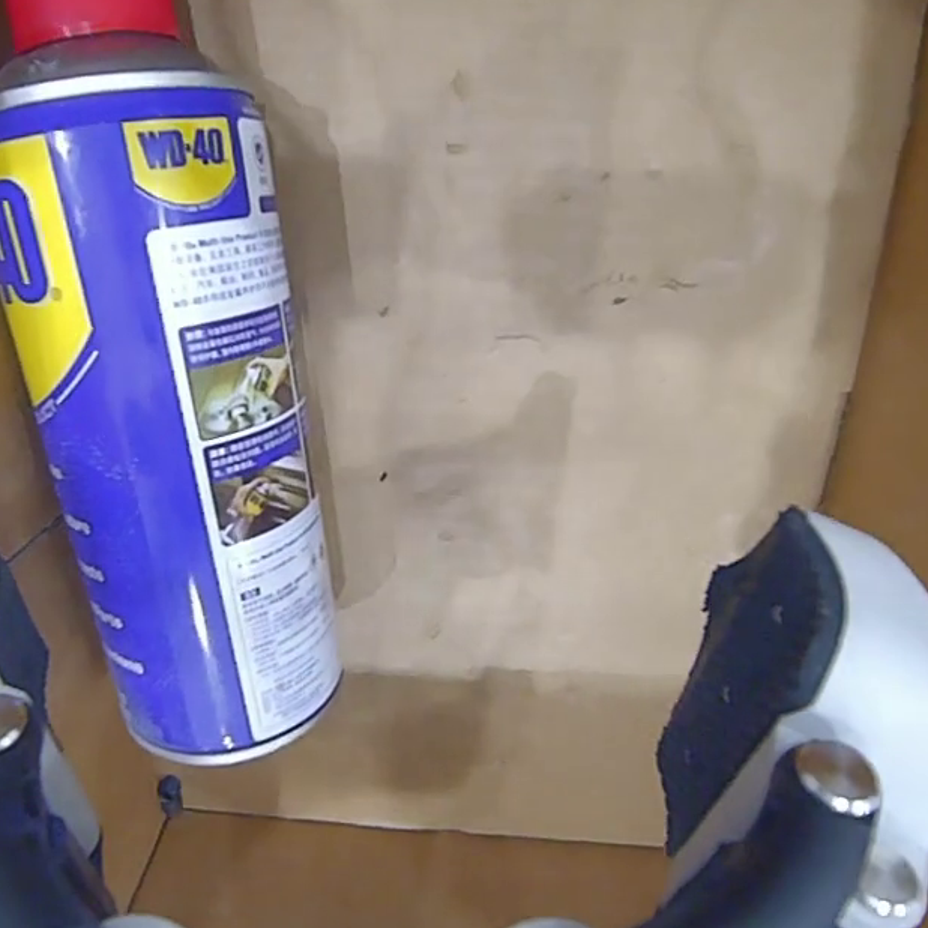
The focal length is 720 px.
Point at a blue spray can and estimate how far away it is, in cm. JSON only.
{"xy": [156, 383], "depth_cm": 14.3}
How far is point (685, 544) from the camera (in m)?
0.21
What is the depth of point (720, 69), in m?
0.16
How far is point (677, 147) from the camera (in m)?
0.17
